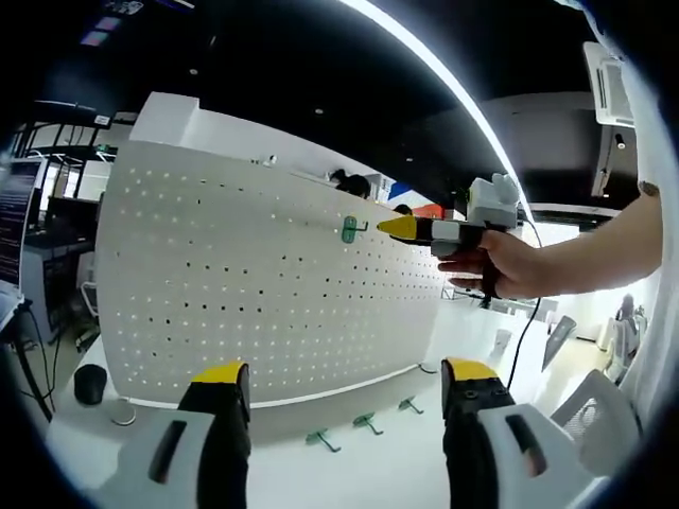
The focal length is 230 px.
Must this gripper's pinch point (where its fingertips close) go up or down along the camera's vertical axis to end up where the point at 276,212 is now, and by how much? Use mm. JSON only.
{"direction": "up", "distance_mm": 113}

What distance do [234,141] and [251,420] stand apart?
9.612 ft

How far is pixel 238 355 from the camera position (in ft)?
0.905

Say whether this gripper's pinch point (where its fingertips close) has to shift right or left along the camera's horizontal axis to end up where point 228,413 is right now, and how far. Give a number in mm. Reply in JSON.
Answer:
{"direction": "left", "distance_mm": 39}

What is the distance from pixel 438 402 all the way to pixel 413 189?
4210 mm

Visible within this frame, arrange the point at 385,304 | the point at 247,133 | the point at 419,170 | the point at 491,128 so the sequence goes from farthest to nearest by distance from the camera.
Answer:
1. the point at 419,170
2. the point at 247,133
3. the point at 491,128
4. the point at 385,304

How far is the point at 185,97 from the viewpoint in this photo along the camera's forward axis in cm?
161.3

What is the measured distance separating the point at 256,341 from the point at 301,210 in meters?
0.200

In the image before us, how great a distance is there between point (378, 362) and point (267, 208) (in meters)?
0.384

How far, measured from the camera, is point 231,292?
0.870 feet

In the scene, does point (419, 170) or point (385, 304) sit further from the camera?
point (419, 170)

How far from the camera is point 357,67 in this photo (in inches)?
64.93

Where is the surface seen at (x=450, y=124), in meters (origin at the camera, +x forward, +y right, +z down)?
(2.299, 1.399, -1.755)

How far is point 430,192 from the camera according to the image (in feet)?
13.459

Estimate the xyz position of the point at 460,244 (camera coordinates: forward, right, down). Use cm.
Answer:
(25.0, 14.5, -1.8)

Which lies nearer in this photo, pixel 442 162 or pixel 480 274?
pixel 480 274

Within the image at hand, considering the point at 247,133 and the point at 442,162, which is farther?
the point at 442,162

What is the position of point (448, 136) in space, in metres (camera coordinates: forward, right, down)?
(2.536, 1.463, -1.710)

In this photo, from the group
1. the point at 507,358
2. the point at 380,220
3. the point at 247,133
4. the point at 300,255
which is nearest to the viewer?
the point at 300,255

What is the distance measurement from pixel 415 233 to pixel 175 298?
0.306 metres

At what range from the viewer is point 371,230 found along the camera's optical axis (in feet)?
1.283

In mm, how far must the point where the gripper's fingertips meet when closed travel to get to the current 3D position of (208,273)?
208

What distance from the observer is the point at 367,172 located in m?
3.495

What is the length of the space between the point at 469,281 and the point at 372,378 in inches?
12.21

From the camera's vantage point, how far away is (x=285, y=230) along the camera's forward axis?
30.0 cm

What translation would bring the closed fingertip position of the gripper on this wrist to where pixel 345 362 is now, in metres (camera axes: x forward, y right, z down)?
(0.271, 0.007, 0.145)

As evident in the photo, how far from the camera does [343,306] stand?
0.375 m
